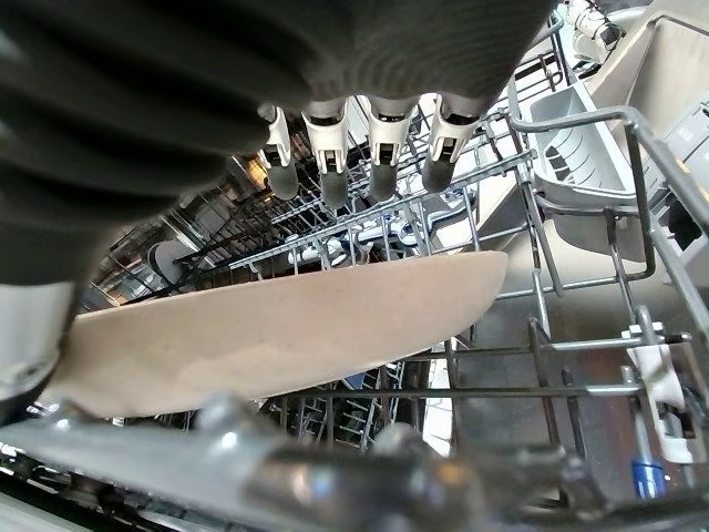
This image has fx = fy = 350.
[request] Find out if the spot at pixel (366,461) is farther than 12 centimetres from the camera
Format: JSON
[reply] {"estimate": false}
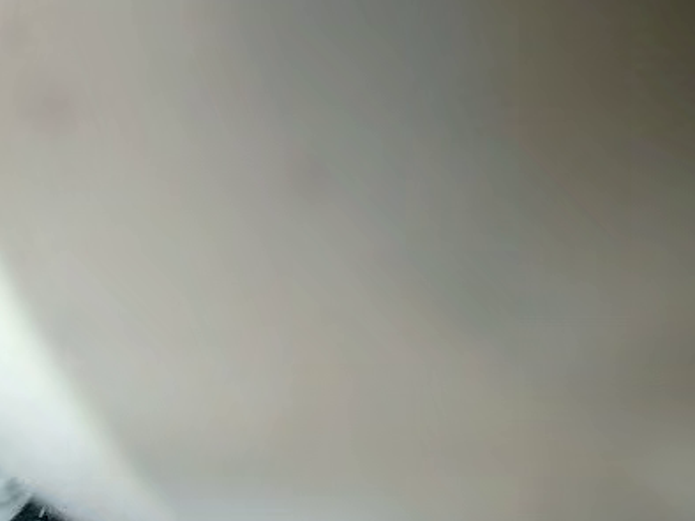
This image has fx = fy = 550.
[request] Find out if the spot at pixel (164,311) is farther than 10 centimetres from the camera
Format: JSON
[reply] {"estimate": false}
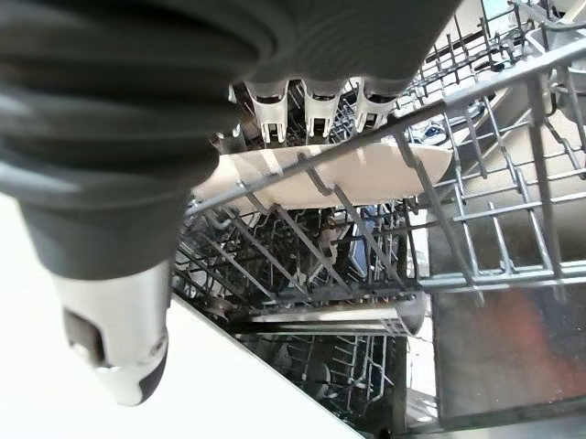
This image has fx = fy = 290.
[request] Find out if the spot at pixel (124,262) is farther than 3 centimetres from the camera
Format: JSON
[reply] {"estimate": true}
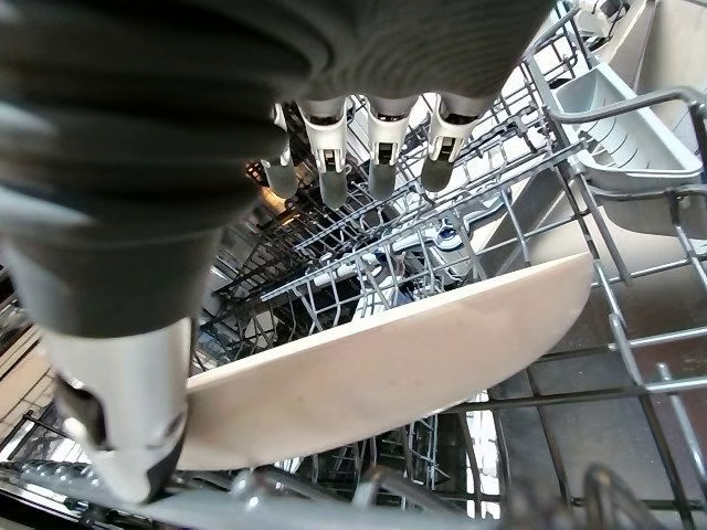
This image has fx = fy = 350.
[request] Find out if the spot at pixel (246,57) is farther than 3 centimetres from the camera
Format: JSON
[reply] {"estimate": true}
